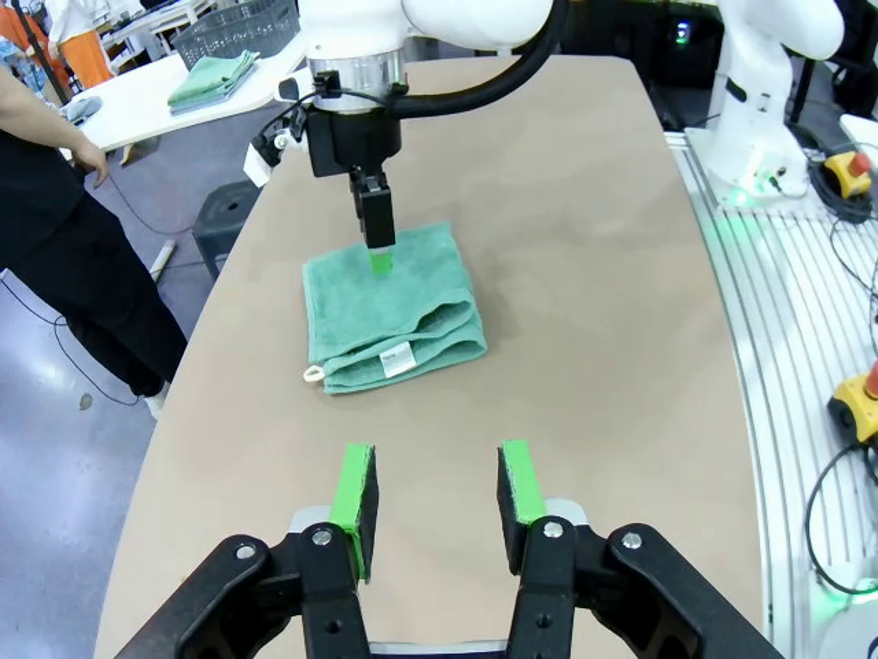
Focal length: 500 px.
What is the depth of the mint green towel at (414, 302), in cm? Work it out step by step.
True span: about 17.3 cm
Edges: (308, 333), (473, 286)
Apparent span = sqrt((473 - 308)^2 + (333 - 286)^2) = 172 px
Distance = focal length * true span / apparent span = 500 * 17.3 / 172 = 50.3 cm
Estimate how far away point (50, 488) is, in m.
1.46
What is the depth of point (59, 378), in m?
1.78
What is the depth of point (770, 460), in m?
0.50
